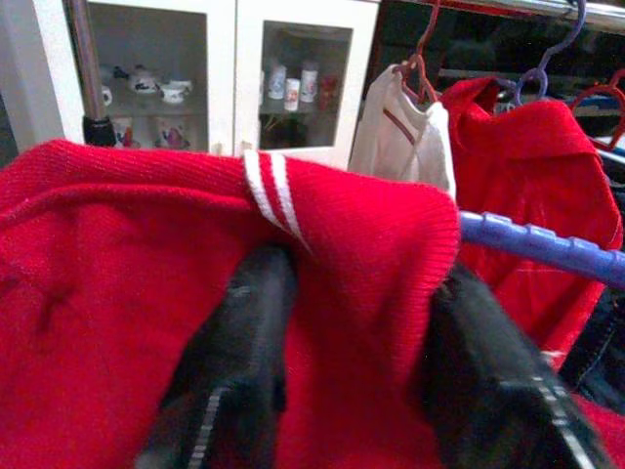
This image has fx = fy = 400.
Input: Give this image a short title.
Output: Gripper at a clothes rack
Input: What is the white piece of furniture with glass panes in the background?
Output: A display cabinet
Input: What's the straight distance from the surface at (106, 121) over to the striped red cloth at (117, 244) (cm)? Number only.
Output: 38.8
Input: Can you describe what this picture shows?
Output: A black gripper is up against a red garment with two white stripes, with more clothes on hangers and a white glass-fronted cabinet behind it.
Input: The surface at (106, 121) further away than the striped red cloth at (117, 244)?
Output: yes
